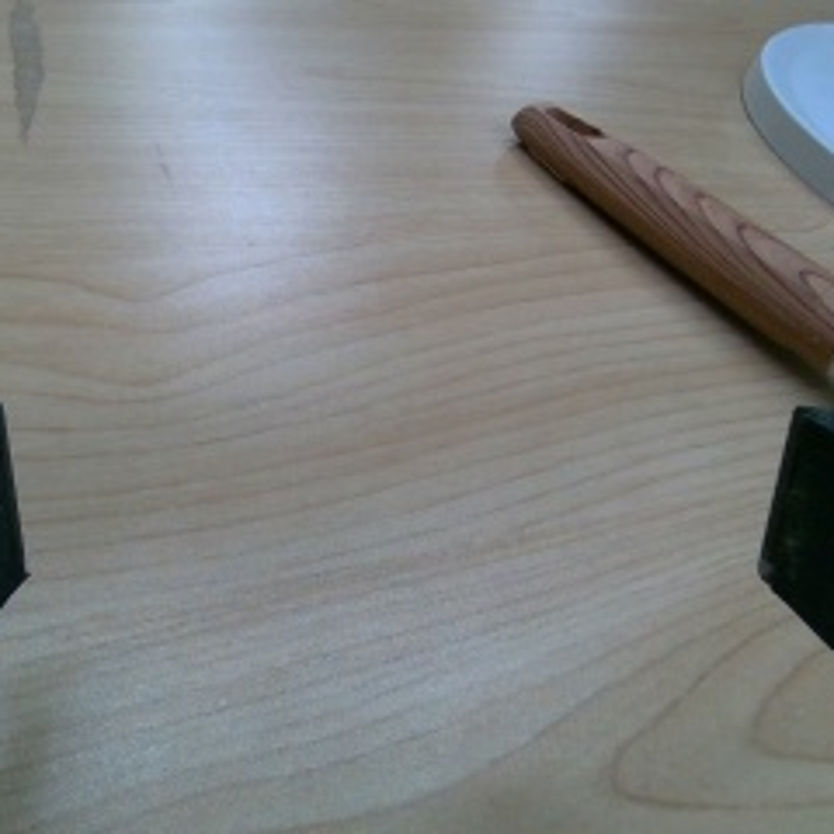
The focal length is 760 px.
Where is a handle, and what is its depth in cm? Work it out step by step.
Location: (769, 286)
Opposite edges: (677, 265), (721, 207)
Span in pixels = sqrt((721 - 677)^2 + (265 - 207)^2) = 73 px
Physical span ≈ 1.8 cm
Depth = focal length * physical span / span in pixels = 760 * 1.8 / 73 = 18.7 cm
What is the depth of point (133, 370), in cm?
15.2
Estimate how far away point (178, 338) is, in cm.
16.0
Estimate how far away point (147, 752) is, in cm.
10.7
